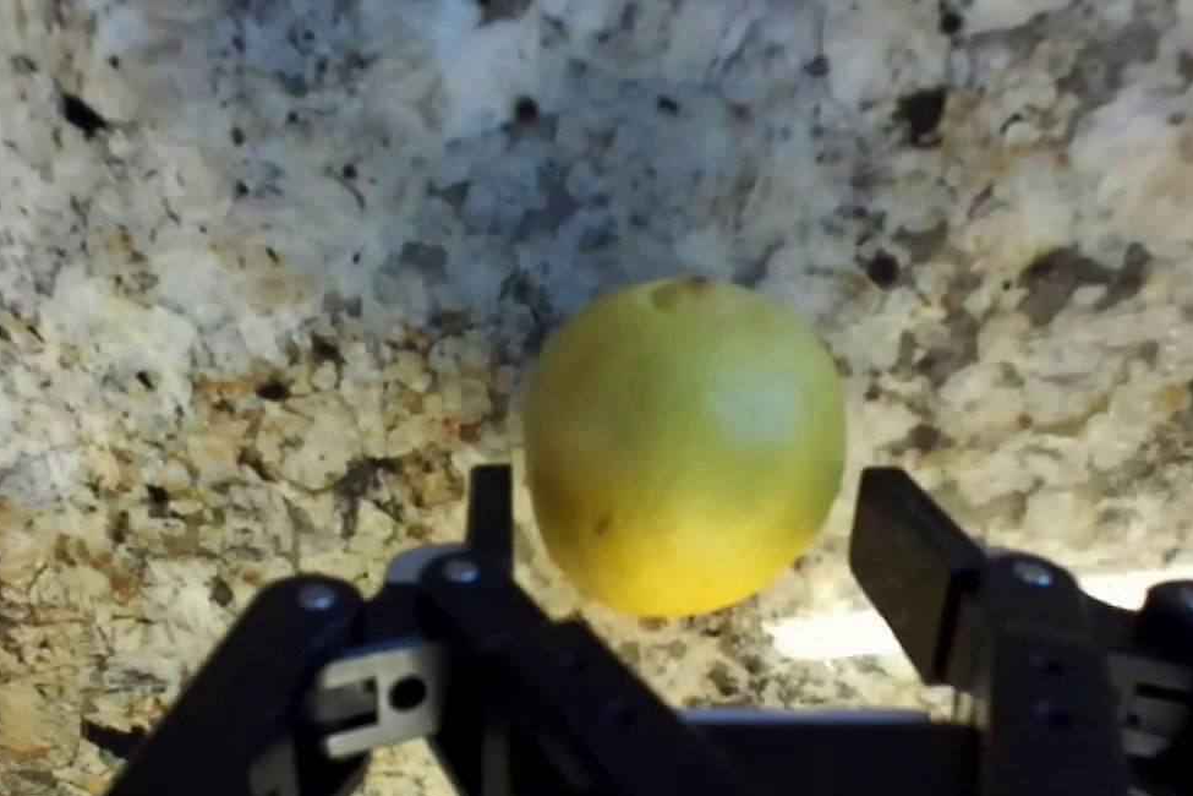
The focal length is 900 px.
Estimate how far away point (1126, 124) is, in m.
0.157
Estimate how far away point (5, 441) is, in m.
0.230
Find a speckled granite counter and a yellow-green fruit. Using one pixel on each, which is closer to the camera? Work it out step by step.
Speckled granite counter: at (103, 405), depth ≈ 22.0 cm
Yellow-green fruit: at (685, 448), depth ≈ 13.6 cm
Comparison: 13.6 < 22.0
Closer: yellow-green fruit
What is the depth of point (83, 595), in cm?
24.6
